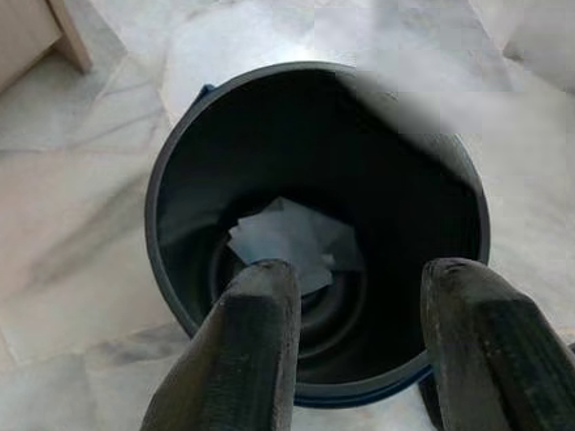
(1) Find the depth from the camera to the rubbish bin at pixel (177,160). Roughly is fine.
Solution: 46 centimetres.
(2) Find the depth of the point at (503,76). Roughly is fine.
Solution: 85 centimetres.
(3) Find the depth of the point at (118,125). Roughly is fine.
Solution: 77 centimetres.
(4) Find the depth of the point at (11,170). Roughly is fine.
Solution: 73 centimetres.
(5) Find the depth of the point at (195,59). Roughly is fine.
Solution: 80 centimetres.
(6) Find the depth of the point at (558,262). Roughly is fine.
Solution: 76 centimetres.
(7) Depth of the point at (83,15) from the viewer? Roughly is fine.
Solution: 81 centimetres.
